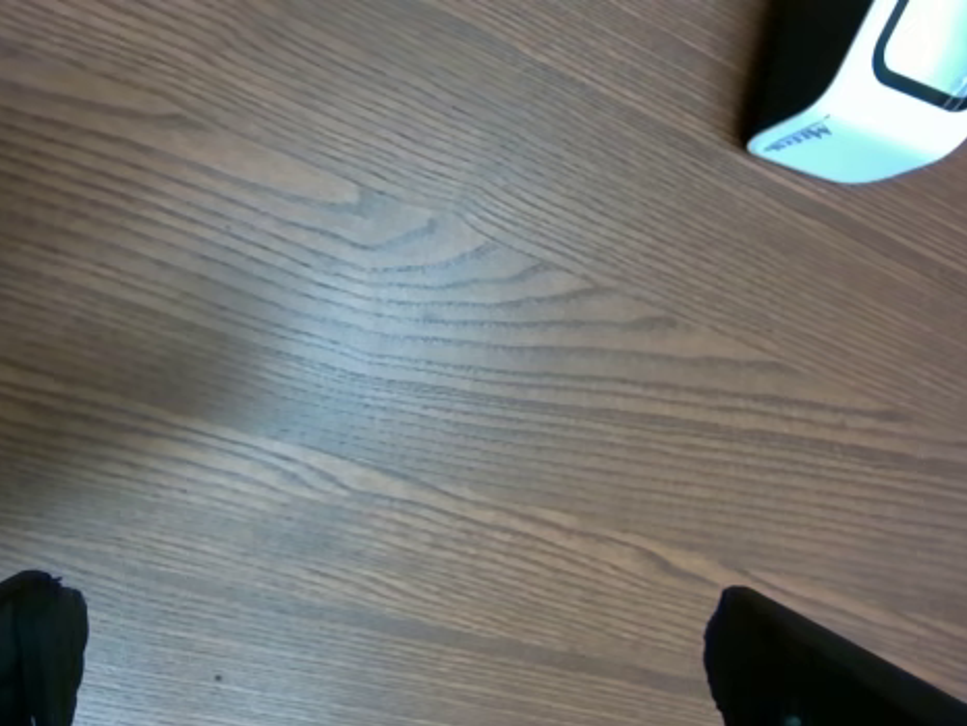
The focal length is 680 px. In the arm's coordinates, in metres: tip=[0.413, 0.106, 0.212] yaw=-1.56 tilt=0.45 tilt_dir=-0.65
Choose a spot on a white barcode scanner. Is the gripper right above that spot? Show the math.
White barcode scanner: pixel (895, 81)
Spot straight below the gripper: (247, 399)
Error right in the picture: about 0.283 m
Error up in the picture: about 0.148 m
Picture right, in the arm's axes = (cos(yaw), sin(yaw)) = (cos(-1.56), sin(-1.56)) = (0.011, -1.000)
Picture up, in the arm's axes = (-sin(yaw), cos(yaw)) = (1.000, 0.011)
Move = error right * picture right + error up * picture up = 0.283 * (0.011, -1.000) + 0.148 * (1.000, 0.011) = (0.151, -0.281) m
Target = tip + move = (0.413, 0.106) + (0.151, -0.281) = (0.564, -0.175) m
Length of the move = sqrt(0.151^2 + (-0.281)^2) = 0.319 m
Lined up (within 0.02 m)? 0.319 >= 0.02, so no
